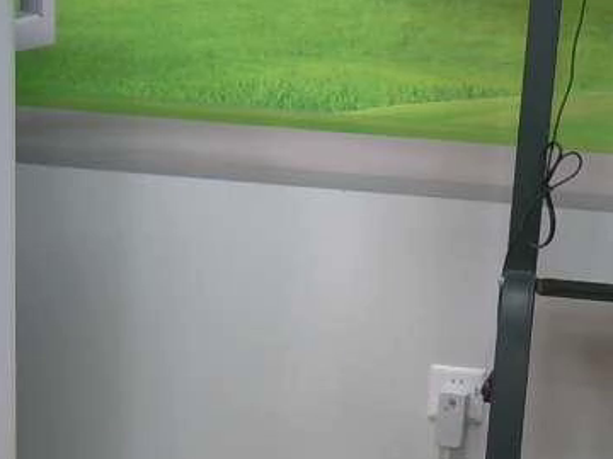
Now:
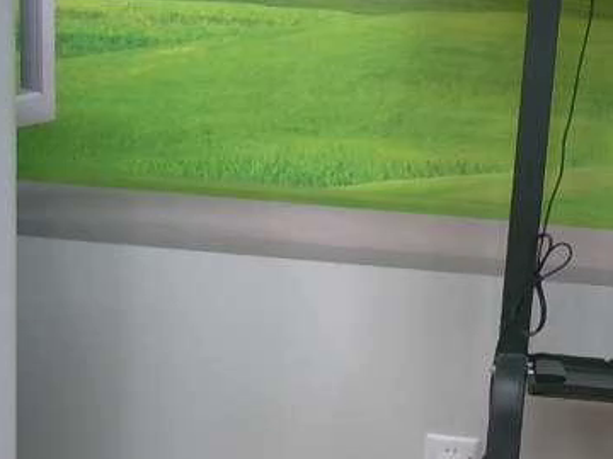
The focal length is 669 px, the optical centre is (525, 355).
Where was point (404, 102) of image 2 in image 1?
[410, 25]
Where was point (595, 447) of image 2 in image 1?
[603, 379]
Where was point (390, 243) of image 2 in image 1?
[396, 170]
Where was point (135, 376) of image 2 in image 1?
[136, 307]
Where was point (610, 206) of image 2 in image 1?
out of view
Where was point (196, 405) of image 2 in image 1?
[198, 337]
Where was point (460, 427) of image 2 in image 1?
[466, 356]
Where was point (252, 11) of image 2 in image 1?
out of view
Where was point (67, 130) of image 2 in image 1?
[67, 54]
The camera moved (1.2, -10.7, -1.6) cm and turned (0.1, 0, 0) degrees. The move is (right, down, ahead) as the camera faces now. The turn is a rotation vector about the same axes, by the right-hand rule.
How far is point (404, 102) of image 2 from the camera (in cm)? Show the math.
In image 1: (410, 25)
Lens distortion: small
With the camera's turn undone = (410, 25) rotated by (-0.1, 0, 0) degrees = (410, 26)
Disparity in y = 26 - 102 = -76 px
Pixels from centre = 26 - 355 = -329 px
Depth = (focal length * move down - pixels from centre * move ahead) / disparity = (669 * (-10.7) - (-329) * (-1.6)) / (-76) = (-7158.3 - 526.4) / (-76) = -7684.7 / (-76) = 101.1 cm
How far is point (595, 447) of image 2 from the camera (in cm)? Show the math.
In image 1: (603, 379)
Lens distortion: small
With the camera's turn undone = (603, 379) rotated by (-0.1, 0, 0) degrees = (603, 380)
Disparity in y = 380 - 447 = -67 px
Pixels from centre = 380 - 355 = 25 px
Depth = (focal length * move down - pixels from centre * move ahead) / disparity = (669 * (-10.7) - 25 * (-1.6)) / (-67) = (-7158.3 - (-40)) / (-67) = -7118.3 / (-67) = 106.2 cm
